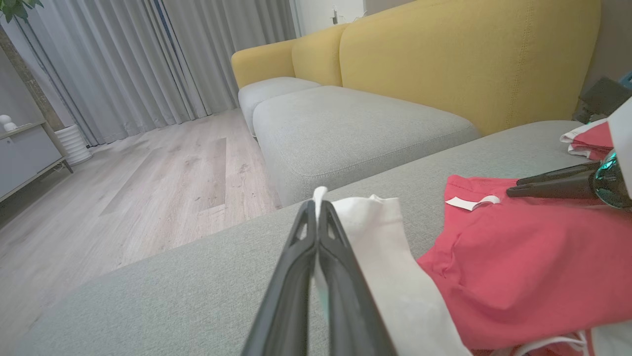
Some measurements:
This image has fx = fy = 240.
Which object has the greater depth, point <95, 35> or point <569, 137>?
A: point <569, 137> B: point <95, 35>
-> B
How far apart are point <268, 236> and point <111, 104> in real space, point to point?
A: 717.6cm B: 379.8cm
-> B
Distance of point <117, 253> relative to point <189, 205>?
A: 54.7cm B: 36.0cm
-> B
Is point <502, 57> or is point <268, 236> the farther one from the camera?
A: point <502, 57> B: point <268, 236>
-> A
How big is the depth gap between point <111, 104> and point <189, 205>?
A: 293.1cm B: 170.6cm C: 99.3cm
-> B
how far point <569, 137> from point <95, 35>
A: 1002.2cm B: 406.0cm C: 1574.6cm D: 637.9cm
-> B
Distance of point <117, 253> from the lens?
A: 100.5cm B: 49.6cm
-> A
